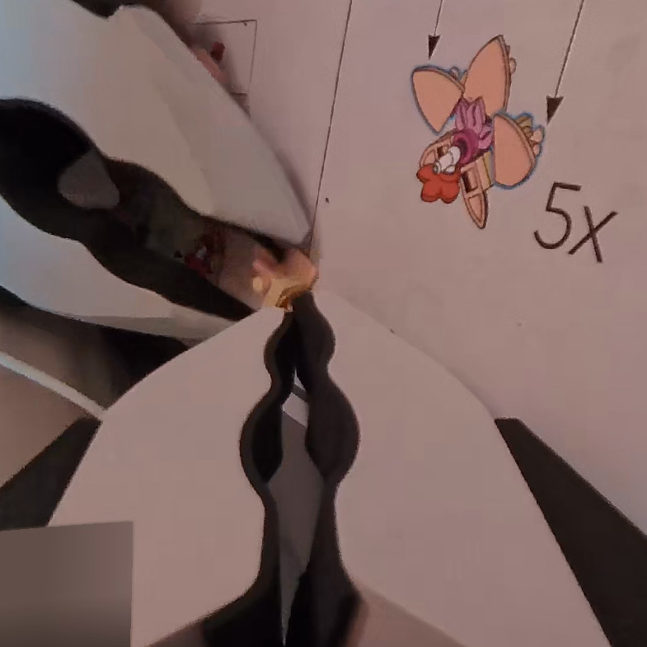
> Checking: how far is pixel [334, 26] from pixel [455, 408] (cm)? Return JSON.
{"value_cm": 8.9}
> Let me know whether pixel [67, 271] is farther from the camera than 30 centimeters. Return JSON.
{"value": false}
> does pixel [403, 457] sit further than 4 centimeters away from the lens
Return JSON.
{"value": true}
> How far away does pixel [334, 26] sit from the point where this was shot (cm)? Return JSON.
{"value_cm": 14.3}
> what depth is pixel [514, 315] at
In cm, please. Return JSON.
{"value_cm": 10.8}
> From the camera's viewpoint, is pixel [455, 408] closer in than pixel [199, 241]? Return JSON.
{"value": true}
